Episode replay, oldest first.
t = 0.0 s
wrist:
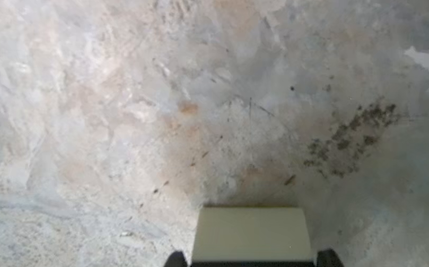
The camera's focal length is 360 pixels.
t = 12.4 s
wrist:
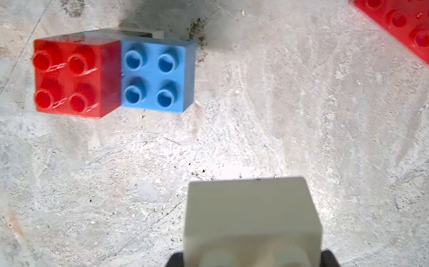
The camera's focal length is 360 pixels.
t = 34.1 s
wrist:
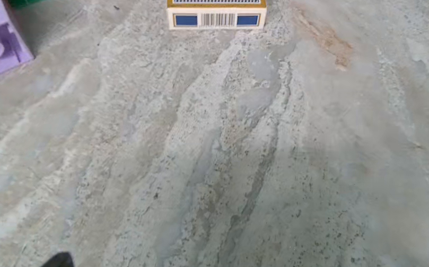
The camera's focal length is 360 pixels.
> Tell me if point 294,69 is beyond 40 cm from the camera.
no
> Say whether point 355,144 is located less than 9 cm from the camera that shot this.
no
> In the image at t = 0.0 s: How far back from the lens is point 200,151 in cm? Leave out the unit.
10.9
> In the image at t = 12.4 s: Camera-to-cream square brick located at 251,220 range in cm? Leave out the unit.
8.9
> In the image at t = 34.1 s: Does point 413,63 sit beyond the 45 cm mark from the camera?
no
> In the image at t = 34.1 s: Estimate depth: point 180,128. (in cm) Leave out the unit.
18.7
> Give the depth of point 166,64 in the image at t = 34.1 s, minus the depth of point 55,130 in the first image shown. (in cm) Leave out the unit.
9.4
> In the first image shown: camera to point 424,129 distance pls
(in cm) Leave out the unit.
10.1
